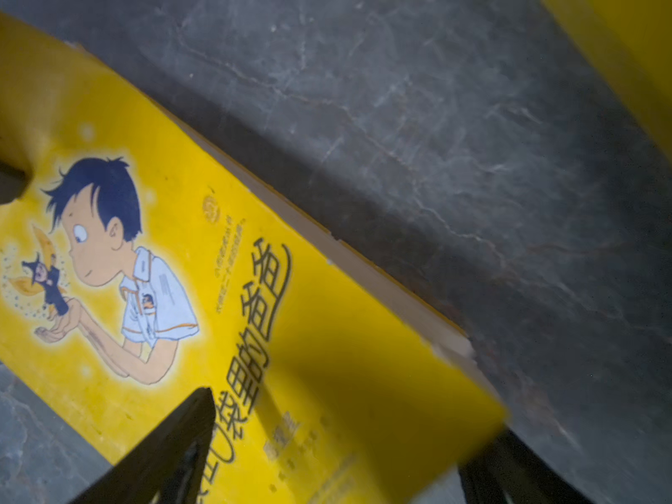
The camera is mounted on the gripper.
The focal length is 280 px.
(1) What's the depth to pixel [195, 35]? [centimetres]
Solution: 11.5 centimetres
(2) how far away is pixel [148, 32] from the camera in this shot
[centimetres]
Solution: 11.7 centimetres
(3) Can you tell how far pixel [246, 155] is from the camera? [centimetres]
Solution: 11.8 centimetres
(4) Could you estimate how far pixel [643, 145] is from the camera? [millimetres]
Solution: 97 millimetres
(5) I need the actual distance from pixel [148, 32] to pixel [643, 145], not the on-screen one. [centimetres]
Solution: 19.5 centimetres
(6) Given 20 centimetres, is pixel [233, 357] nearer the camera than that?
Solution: yes
